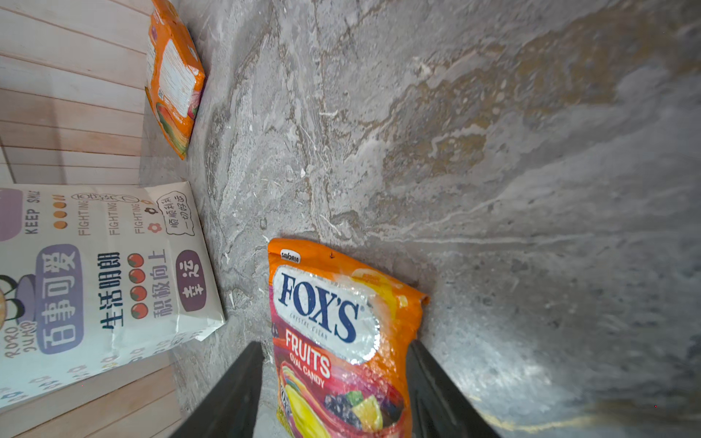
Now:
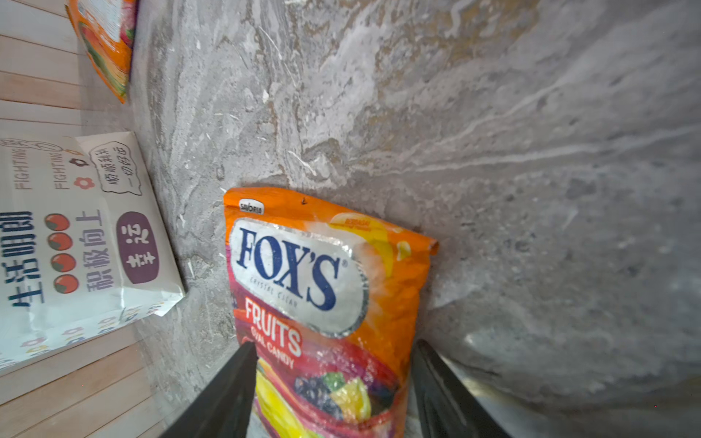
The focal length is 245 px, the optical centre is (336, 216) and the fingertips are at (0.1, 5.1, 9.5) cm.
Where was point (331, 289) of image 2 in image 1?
[353, 326]
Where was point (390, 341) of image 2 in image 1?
[396, 368]
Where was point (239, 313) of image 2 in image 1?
[279, 341]
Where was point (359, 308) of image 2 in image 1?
[373, 342]
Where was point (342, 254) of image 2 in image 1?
[360, 302]
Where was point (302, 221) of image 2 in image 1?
[331, 272]
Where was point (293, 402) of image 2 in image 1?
[323, 416]
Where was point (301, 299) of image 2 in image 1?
[330, 333]
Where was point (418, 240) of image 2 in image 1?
[413, 295]
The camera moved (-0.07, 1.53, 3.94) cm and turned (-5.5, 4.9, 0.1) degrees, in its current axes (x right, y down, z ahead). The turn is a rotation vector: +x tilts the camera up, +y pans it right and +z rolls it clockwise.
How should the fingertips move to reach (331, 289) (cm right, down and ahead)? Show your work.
Match in image 1: (353, 326)
Lens distortion: small, but non-square pixels can throw off triangulation
Estimated depth ≈ 8.6 cm
Right of the camera ≈ -0.2 cm
Down from the camera ≈ 2.4 cm
Offset = (right, down, depth) - fingertips = (-0.2, 2.4, 8.6) - (0.1, 5.1, 9.5) = (-0.3, -2.7, -0.9) cm
Between the fingers? no
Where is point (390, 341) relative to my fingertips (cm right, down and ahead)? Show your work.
Match in image 1: (396, 368)
Lens distortion: small
Corrected for the turn = (396, 368) rotated by (5.5, -4.9, -0.1) degrees = (372, 335)
Disparity in x = 372 - 390 = -18 px
Pixels from centre = 372 - 336 = 36 px
Depth = (focal length * move right - pixels from centre * move ahead) / disparity = (245 * (-0.07) - 36 * 3.94) / (-18) = (-17.15 - 141.84) / (-18) = -158.99 / (-18) = 8.8 cm
Right of the camera ≈ 2.0 cm
Down from the camera ≈ 4.2 cm
Offset = (right, down, depth) - fingertips = (2.0, 4.2, 8.8) - (0.1, 5.1, 9.5) = (1.9, -0.9, -0.7) cm
Between the fingers? maybe
